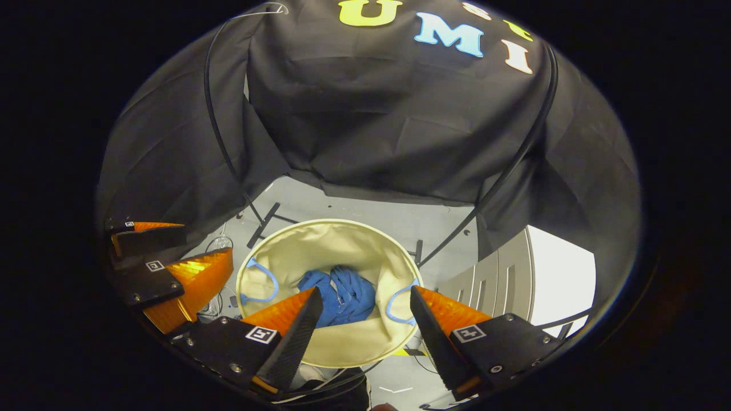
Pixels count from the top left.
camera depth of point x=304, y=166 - 101.9 cm
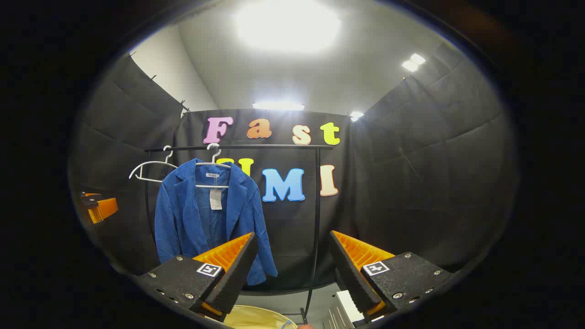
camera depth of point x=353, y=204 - 113.0 cm
